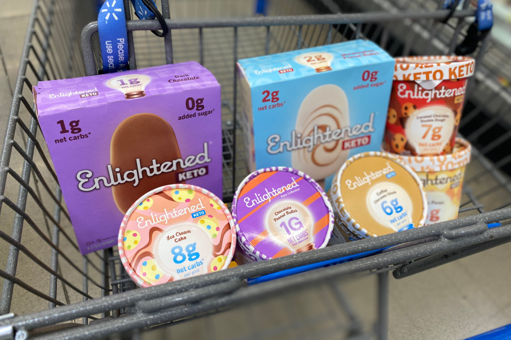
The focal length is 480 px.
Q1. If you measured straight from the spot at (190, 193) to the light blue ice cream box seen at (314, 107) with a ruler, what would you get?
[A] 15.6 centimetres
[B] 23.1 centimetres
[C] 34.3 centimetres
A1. A

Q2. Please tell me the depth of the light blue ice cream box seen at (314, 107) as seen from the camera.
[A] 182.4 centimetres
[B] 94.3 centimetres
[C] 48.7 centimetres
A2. C

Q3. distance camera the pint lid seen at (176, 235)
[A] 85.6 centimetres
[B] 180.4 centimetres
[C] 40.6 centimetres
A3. C

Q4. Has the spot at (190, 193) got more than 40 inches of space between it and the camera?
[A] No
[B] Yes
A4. A

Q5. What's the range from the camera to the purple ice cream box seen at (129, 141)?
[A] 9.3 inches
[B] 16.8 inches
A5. B

